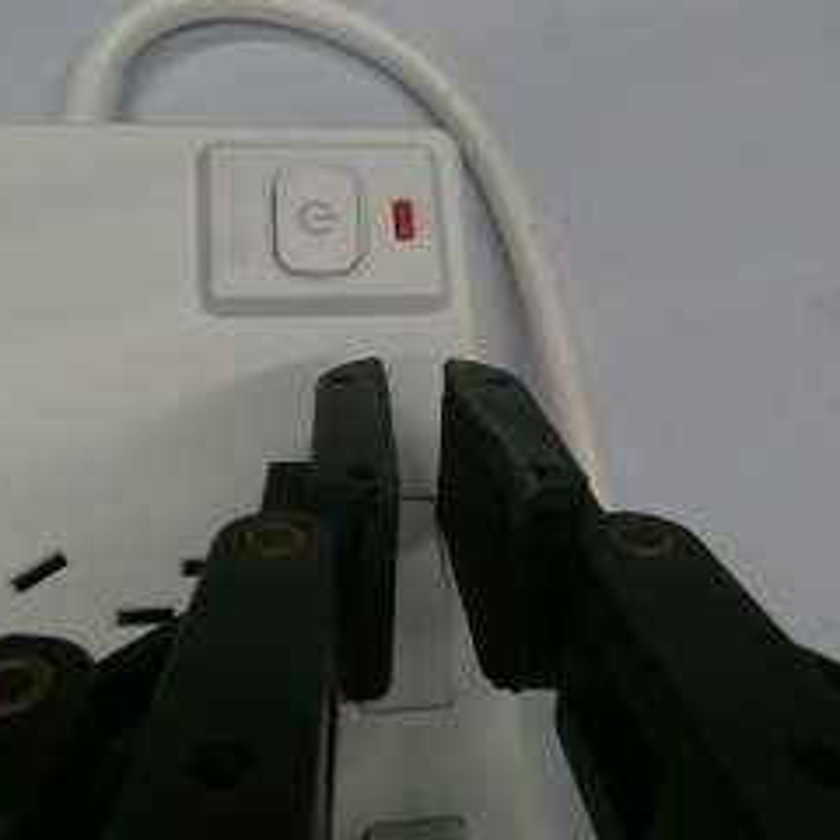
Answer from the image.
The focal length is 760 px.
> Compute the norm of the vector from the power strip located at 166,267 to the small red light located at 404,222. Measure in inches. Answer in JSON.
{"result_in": 1.5}
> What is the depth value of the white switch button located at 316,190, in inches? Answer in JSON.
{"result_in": 4.7}
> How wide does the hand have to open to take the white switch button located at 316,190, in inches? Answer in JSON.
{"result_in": 0.5}
